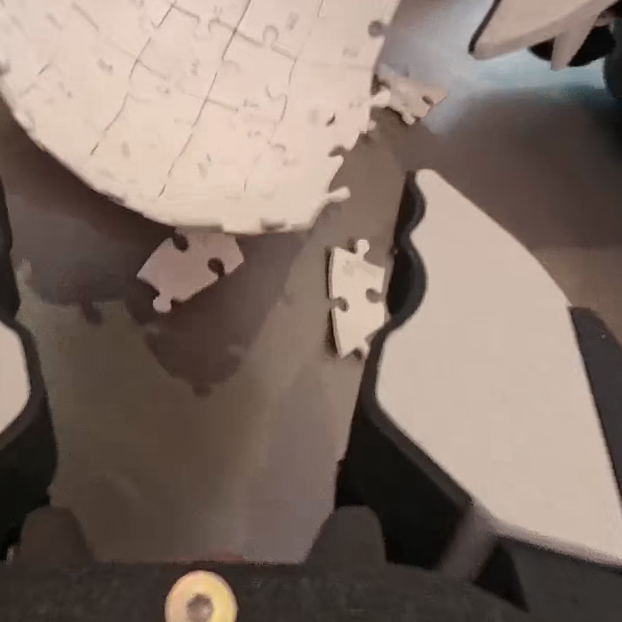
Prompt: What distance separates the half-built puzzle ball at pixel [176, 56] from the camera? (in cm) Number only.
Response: 17.8

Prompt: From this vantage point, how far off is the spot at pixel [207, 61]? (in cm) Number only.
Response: 18.2

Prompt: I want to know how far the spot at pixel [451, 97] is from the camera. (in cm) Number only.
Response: 28.8

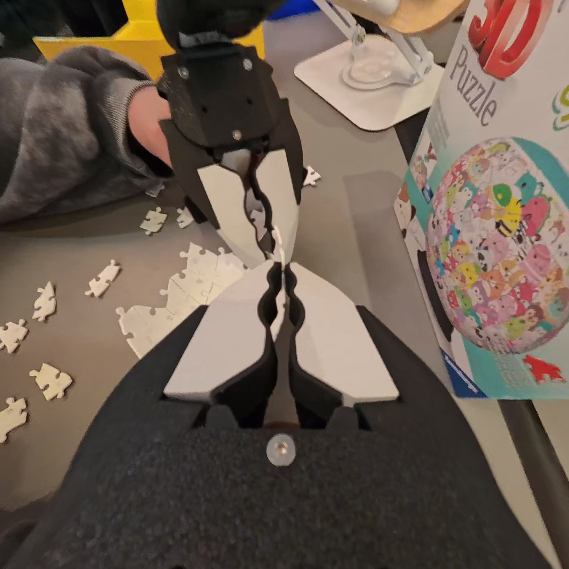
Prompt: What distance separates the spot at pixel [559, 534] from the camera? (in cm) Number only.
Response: 14.5

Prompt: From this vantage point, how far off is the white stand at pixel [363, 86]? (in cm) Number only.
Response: 35.2

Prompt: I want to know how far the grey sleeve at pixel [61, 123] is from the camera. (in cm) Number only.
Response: 22.1

